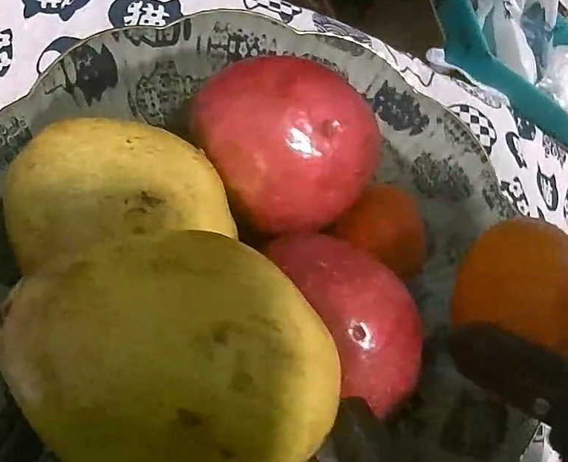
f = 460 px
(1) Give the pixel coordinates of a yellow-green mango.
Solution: 166,365
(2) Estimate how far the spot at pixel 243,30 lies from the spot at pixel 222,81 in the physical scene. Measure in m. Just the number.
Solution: 0.074
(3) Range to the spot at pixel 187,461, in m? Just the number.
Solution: 0.071
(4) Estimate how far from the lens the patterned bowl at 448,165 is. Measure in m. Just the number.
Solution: 0.224
